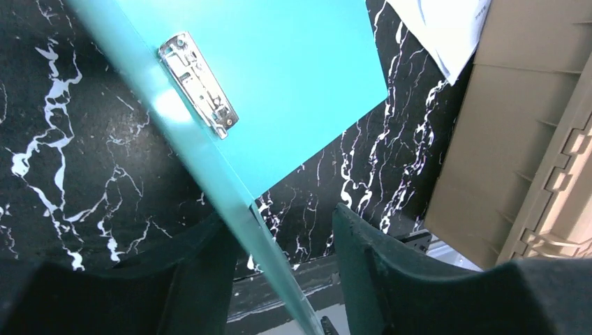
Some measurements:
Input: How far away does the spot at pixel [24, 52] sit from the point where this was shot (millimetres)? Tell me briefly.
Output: About 223 mm.
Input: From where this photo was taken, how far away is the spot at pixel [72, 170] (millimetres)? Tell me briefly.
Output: Maybe 268 mm.
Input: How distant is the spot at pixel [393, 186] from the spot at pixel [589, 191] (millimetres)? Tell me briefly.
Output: roughly 239 mm
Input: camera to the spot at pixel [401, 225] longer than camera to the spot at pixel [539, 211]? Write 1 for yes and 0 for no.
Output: 1
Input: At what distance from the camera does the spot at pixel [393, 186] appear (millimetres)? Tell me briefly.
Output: Roughly 506 mm.
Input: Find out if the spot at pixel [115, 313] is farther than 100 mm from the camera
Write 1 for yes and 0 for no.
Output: 0
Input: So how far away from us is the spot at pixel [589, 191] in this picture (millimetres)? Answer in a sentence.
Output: That's 363 mm.
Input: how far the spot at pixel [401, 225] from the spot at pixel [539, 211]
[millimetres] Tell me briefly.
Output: roughly 216 mm
